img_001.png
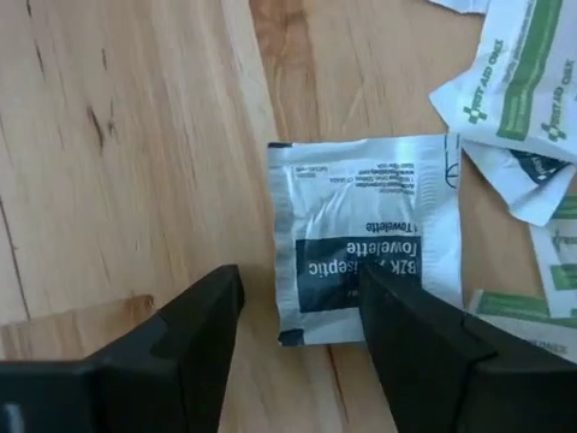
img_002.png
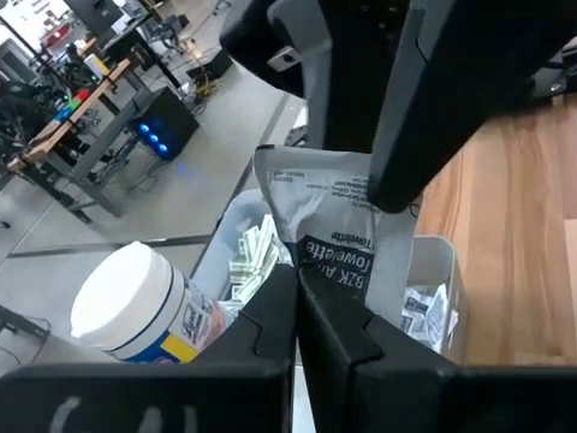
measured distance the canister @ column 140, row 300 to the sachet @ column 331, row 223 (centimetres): 28.4
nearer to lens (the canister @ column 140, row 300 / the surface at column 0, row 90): canister @ column 140, row 300
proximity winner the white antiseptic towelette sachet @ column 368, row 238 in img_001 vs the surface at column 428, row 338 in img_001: surface at column 428, row 338 in img_001
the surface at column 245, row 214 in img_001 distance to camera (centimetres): 9.5
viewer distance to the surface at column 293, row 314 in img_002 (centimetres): 7.6
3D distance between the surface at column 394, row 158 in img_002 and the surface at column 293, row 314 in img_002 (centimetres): 4.5
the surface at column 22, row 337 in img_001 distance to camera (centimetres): 9.2
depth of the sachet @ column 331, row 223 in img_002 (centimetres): 10.6
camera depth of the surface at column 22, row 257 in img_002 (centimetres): 397.2
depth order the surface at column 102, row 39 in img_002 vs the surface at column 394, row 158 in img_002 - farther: surface at column 102, row 39 in img_002
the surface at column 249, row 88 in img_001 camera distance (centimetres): 9.4
